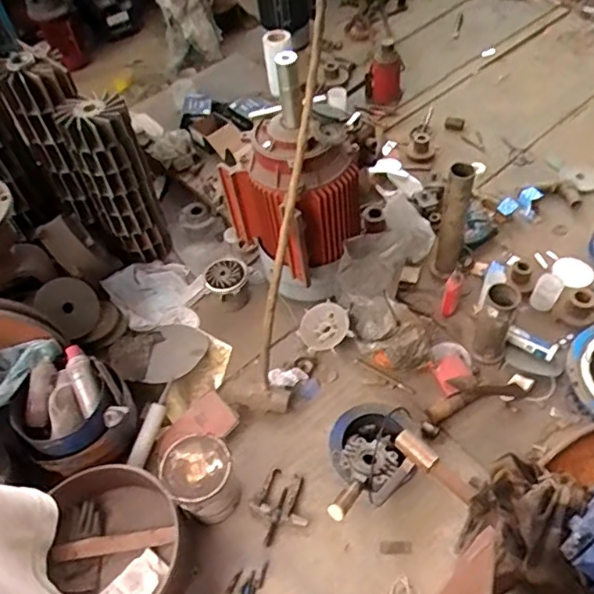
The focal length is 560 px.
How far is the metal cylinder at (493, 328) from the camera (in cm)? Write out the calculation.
Endpoints: (507, 282), (480, 362)
Actual size ≈ 24.6 cm
Size in pixels = √((507 - 480)² + (362 - 282)²) = 84 px
Distance = focal length · actual size / size in pixels = 560 · 24.6 / 84 = 164.0 cm
